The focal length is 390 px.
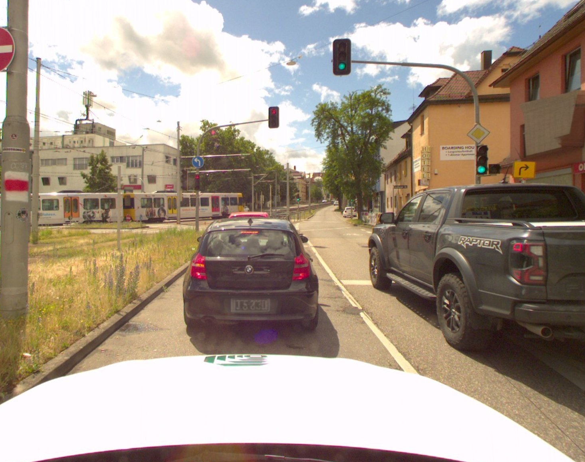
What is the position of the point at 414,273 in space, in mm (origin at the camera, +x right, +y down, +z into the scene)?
(1696, 592, 6072)

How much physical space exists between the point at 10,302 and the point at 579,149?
43.4 ft

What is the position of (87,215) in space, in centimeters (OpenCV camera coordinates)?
(-2114, -152, 3685)

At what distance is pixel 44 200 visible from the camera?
3444 cm

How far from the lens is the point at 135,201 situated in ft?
132

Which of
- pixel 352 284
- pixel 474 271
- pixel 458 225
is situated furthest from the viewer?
pixel 352 284

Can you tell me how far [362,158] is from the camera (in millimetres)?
37092

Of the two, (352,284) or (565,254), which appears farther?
(352,284)

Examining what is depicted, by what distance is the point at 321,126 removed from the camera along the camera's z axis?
3885cm

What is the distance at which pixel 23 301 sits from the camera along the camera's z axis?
439cm

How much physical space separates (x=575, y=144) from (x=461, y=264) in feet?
29.2

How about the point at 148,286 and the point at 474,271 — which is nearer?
the point at 474,271

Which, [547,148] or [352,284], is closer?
[352,284]

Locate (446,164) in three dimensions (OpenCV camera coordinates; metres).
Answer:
(10.00, -4.49, 27.92)

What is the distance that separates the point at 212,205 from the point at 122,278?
1748 inches

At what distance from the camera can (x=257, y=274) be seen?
14.7 feet

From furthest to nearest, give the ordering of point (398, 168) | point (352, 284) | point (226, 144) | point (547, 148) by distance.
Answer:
1. point (226, 144)
2. point (398, 168)
3. point (547, 148)
4. point (352, 284)

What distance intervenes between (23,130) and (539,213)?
627 cm

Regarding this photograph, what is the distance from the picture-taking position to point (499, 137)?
27.6 meters

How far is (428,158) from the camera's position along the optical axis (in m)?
27.6

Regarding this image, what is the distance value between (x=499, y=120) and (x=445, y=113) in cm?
326

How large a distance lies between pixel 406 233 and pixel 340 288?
6.53ft

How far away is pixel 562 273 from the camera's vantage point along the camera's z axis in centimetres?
322
